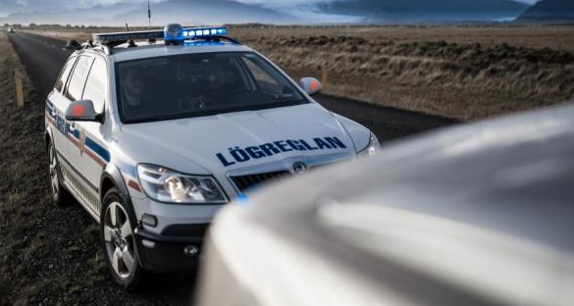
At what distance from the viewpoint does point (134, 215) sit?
165 inches

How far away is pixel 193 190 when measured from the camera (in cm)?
405

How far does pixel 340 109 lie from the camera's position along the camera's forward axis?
1377 cm

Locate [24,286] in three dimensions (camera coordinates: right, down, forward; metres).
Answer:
(-2.01, 1.02, 4.99)

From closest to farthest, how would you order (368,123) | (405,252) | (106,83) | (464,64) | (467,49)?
(405,252)
(106,83)
(368,123)
(464,64)
(467,49)

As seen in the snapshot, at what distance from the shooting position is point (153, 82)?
5367 millimetres

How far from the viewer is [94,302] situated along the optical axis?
4.57 meters

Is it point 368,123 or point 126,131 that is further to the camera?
point 368,123

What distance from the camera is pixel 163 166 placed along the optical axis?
13.6 feet

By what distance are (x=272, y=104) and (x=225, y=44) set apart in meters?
1.04

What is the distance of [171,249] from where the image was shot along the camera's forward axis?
13.1 feet

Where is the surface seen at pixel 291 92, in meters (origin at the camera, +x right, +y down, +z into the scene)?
(0.04, -0.54, 5.67)

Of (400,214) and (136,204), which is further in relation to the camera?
(136,204)

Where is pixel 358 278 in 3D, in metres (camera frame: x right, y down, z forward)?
(0.11, 0.19, 0.97)

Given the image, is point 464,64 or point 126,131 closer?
point 126,131

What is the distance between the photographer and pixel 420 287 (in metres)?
0.89

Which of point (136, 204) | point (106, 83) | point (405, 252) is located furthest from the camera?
point (106, 83)

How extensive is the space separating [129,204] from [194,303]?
111 inches

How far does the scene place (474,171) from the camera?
1.14 metres

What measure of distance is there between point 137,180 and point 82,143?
1520mm

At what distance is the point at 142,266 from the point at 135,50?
7.45 feet

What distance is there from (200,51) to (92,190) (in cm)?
153

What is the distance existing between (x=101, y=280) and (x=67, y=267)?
1.70 feet
